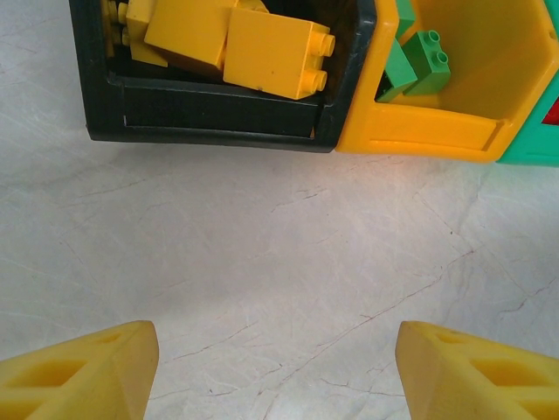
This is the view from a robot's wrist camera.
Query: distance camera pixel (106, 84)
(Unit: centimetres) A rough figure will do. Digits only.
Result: 14
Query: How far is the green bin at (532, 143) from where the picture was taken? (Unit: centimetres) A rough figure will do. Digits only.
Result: 22
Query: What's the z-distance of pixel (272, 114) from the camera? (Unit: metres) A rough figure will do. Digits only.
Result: 0.17
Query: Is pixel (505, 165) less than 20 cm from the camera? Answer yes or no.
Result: no
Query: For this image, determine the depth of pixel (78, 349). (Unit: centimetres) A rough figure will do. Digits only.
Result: 7
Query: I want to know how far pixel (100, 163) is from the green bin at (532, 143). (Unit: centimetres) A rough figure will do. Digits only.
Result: 26
